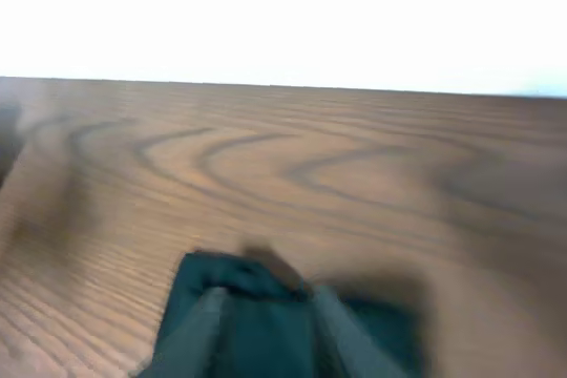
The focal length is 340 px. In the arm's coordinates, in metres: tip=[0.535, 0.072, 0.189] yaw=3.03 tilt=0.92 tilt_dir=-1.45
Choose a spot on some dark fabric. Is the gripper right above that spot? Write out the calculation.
Dark fabric: at (271, 345)
Where the gripper would land: (340, 341)
Gap right in the image ≈ -0.052 m
Gap up in the image ≈ -0.004 m
Image right, in the arm's axes = (cos(yaw), sin(yaw)) = (cos(3.03), sin(3.03)) = (-0.994, 0.111)
Image up, in the arm's axes = (-sin(yaw), cos(yaw)) = (-0.111, -0.994)
Move = gap right × image right + gap up × image up = -0.052 × (-0.994, 0.111) + (-0.004) × (-0.111, -0.994) = (0.052, -0.002) m
New position = tip + move = (0.535, 0.072) + (0.052, -0.002) = (0.587, 0.070) m
Length of the move = √(0.052² + (-0.002)²) = 0.052 m
Lined up (within 0.02 m)? 0.052 ≥ 0.02, so no
